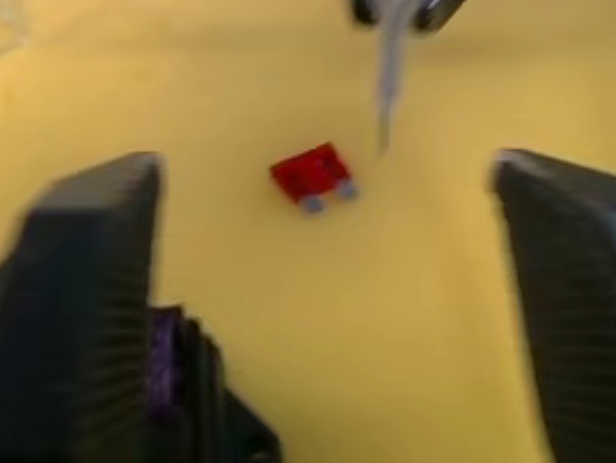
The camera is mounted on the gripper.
Is the red fuse located at [312, 173] more than 0.4 m from where the picture was taken? Write 1 for yes and 0 for no.
0
Say the depth of the greyish-purple fuse located at [166, 361]. (in m)
0.167
Which is at less depth: the surface at [154, 42] or the surface at [264, 425]?
surface at [264, 425]
what is distance between the red fuse located at [312, 173] and the greyish-purple fuse located at [166, 361]
(in m)
0.088
